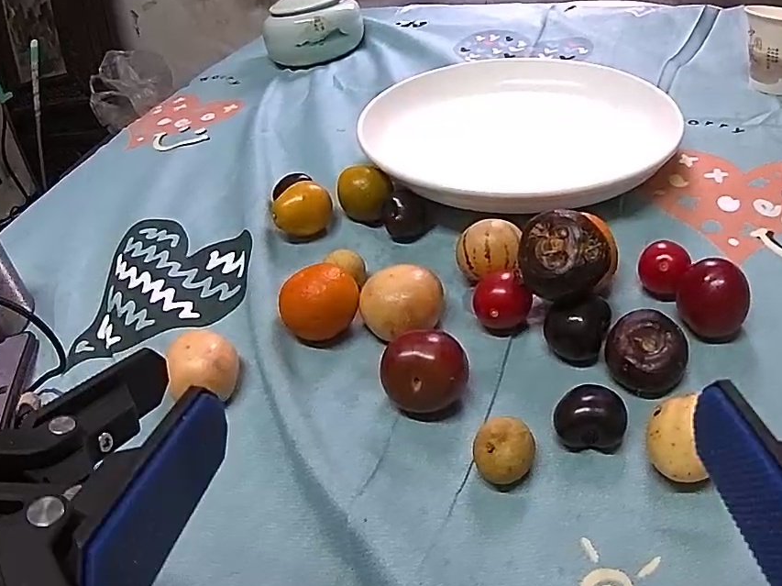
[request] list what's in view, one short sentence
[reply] Assorted small round fruits, a white oval plate, a pale green lidded jar, a cup, a patterned tablecloth and two gripper fingers.
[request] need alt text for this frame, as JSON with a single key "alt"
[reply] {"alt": "Robot gripper over a table scattered with small colorful fruits in front of an empty white dish"}
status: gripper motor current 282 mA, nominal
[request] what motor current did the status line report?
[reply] The gripper motor current was 282 mA.
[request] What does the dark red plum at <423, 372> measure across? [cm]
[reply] 4.0
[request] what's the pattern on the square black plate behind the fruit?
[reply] It's oval and plain white, no pattern.
